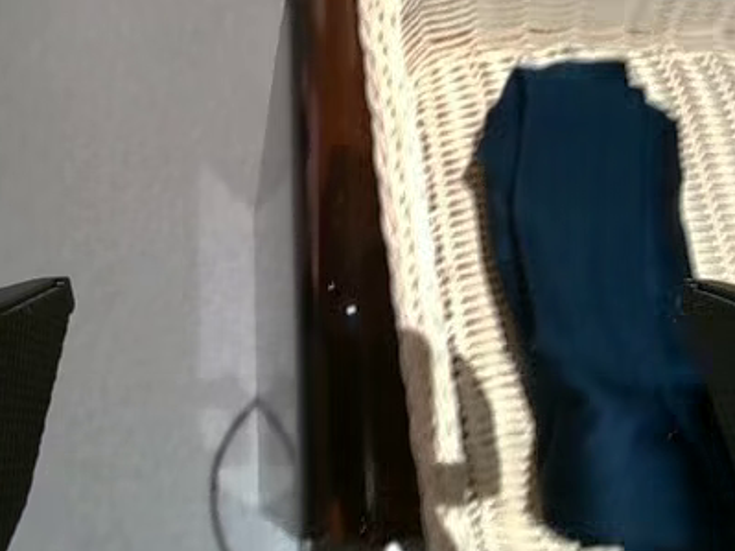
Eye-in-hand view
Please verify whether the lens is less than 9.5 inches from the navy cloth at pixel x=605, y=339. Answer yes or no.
no
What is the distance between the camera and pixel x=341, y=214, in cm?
32.9 centimetres, roughly.
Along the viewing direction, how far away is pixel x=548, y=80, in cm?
I'd say 32.7 centimetres.
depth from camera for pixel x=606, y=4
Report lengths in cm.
The depth is 32.6 centimetres.
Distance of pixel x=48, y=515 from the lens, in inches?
Roughly 24.6 inches.
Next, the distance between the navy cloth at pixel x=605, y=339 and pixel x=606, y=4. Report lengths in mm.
roughly 148 millimetres
